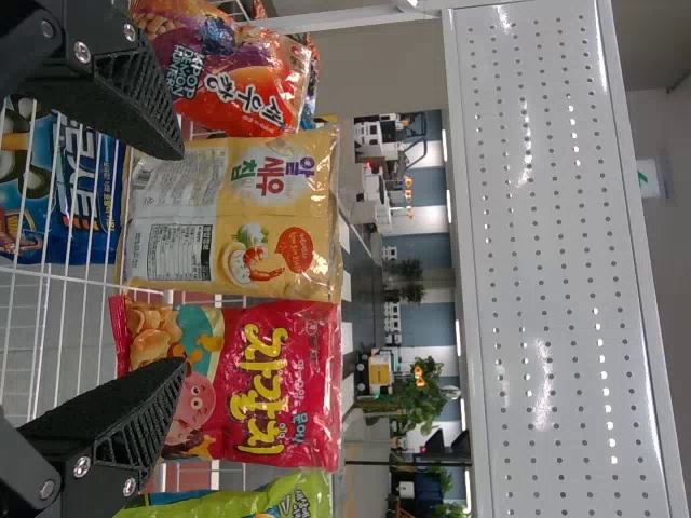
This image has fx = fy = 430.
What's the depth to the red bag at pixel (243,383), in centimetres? It's about 40.3 cm away.
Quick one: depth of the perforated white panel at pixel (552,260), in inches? I'd estimate 17.6 in.
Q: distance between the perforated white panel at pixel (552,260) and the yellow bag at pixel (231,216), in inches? ~13.1 in
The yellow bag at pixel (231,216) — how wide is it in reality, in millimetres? It measures about 209 mm.
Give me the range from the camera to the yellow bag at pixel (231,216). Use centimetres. Maybe 42.1 cm.
